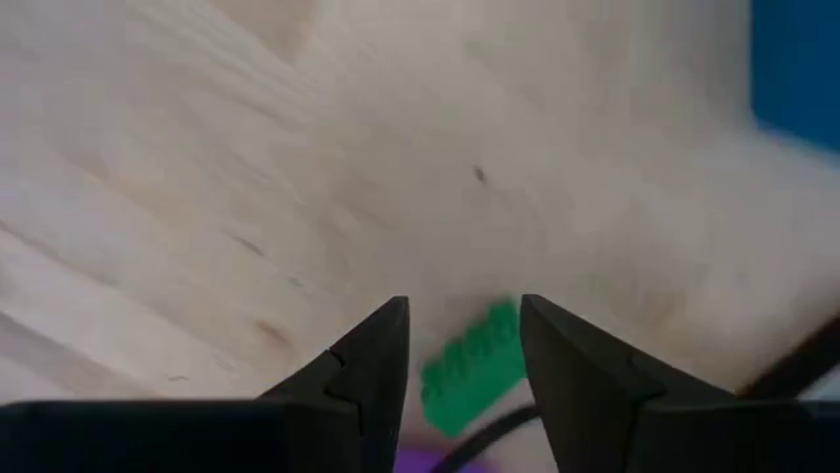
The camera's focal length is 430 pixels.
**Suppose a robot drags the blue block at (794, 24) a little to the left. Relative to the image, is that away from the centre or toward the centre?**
Toward the centre

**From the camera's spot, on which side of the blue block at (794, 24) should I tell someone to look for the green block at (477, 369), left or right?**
Left

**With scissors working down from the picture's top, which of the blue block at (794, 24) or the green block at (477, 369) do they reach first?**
The blue block

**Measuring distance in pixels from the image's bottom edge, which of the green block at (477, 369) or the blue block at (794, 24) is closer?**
The green block

